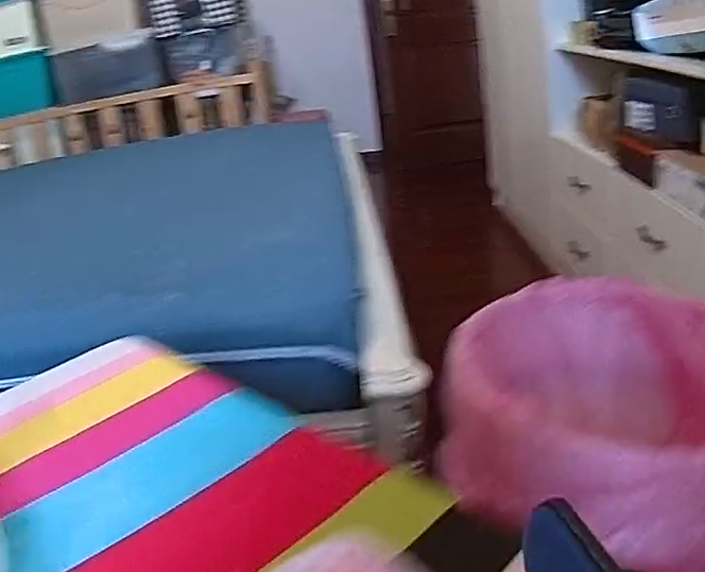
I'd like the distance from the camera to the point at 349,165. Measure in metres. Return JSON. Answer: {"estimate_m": 1.92}
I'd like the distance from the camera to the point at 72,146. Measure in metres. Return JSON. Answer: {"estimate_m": 3.16}
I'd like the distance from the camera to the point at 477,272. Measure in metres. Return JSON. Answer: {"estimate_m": 2.47}
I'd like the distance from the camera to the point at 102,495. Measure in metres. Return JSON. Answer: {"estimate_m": 0.33}
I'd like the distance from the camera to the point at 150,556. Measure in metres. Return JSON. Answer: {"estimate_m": 0.28}
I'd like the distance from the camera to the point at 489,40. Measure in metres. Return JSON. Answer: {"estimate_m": 2.67}
